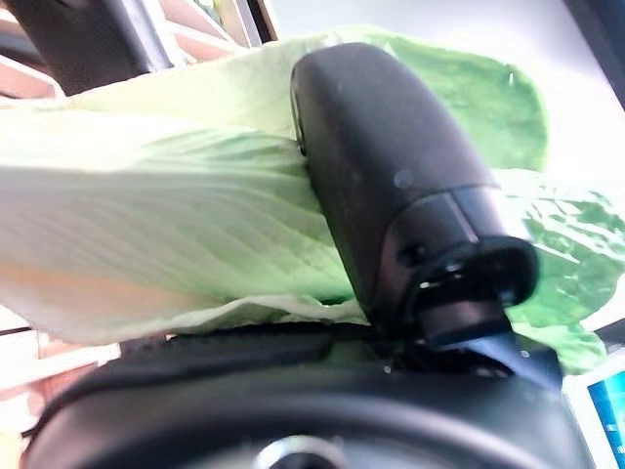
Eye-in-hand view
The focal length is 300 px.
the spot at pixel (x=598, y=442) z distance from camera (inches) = 39
